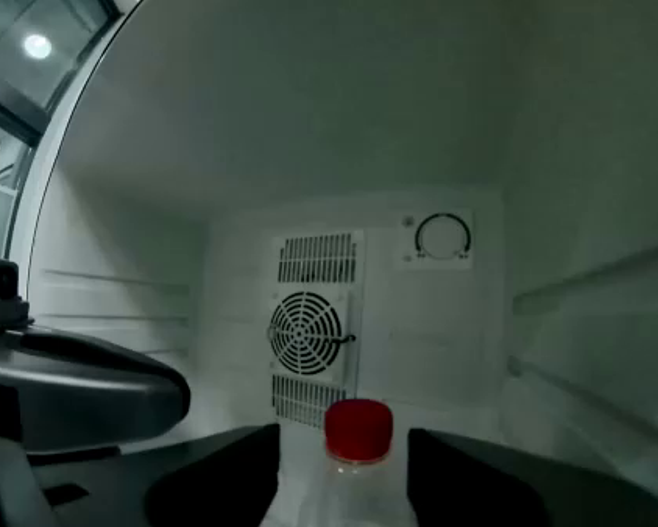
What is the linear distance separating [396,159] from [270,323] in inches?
7.52

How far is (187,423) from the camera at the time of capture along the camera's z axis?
27.6 cm

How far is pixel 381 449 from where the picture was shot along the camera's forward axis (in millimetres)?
77

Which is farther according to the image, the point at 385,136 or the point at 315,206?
the point at 315,206

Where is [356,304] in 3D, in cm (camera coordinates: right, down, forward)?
(2.4, 3.7, 20.6)

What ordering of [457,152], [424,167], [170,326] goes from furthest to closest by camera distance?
[170,326], [424,167], [457,152]

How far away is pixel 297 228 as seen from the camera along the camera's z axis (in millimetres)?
253

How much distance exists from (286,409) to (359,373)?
9.8 cm

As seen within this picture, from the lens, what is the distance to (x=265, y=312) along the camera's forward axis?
0.822ft

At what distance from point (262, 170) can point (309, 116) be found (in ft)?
0.240

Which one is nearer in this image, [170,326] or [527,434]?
[527,434]

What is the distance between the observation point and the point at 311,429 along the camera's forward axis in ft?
0.654

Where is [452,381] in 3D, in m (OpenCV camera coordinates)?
(0.098, 0.089, 0.154)

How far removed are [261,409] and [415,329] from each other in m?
0.196

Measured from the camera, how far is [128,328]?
21.4 centimetres

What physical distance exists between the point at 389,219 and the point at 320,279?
86mm

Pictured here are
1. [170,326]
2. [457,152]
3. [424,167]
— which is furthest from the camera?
[170,326]

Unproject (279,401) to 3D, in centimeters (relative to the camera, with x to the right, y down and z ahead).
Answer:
(-5.6, 14.7, 22.3)

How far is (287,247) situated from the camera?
0.839 feet

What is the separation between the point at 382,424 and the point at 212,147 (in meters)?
0.209

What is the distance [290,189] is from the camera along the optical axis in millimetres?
223

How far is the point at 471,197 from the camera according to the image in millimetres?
177

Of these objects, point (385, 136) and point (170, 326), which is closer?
point (385, 136)
